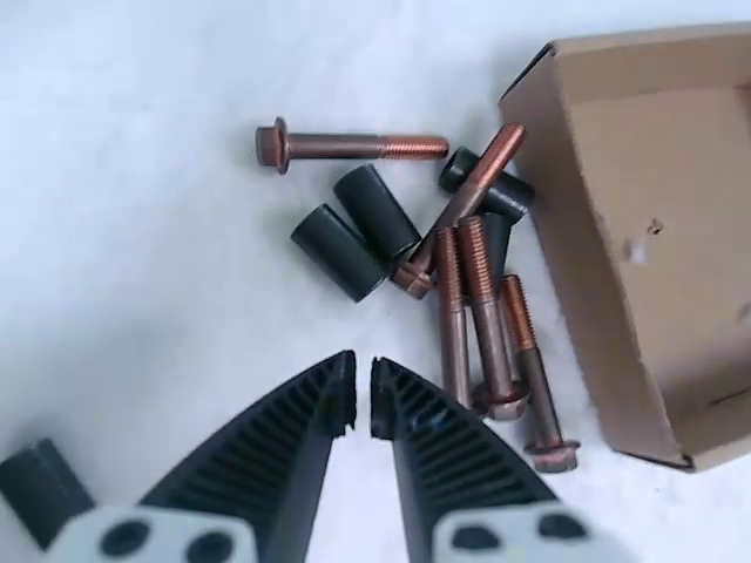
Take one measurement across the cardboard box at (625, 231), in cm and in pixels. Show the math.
Real size ≈ 15.5 cm
Opposite edges: (625, 34), (625, 452)
Size in the image = 452 − 34 = 418 px
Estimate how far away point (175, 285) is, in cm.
18.8
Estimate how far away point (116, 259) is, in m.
0.184
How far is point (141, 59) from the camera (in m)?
0.201
